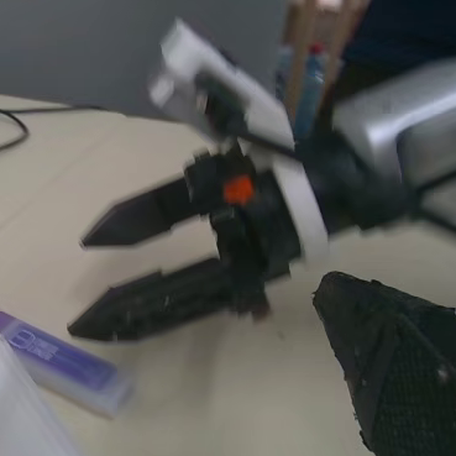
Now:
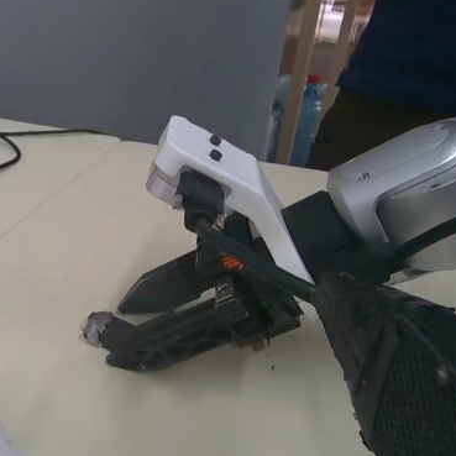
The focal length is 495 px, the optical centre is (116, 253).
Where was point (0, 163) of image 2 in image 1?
[8, 141]
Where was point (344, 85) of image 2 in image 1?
[348, 58]
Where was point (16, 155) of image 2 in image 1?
[23, 132]
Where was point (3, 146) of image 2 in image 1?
[9, 124]
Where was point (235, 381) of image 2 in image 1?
[235, 351]
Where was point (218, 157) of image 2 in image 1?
moved
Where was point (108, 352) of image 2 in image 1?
moved
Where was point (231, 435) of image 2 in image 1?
[231, 401]
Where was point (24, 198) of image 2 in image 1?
[31, 176]
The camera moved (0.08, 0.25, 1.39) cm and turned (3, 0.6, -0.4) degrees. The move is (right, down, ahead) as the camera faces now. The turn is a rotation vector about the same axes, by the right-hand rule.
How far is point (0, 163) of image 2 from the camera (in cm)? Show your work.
Match in image 1: (8, 141)
Lens distortion: small
Corrected for the turn = (8, 141) rotated by (-3, -0.6, 0.4) degrees = (4, 167)
Shift in x = 4 - 0 = 4 px, too small to triangulate
Depth ≈ 55.5 cm
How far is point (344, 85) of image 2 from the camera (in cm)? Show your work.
Match in image 1: (348, 58)
Lens distortion: small
Corrected for the turn = (348, 58) rotated by (-3, -0.6, 0.4) degrees = (339, 90)
Shift in x = 339 - 344 = -5 px, too small to triangulate
Depth ≈ 78.9 cm
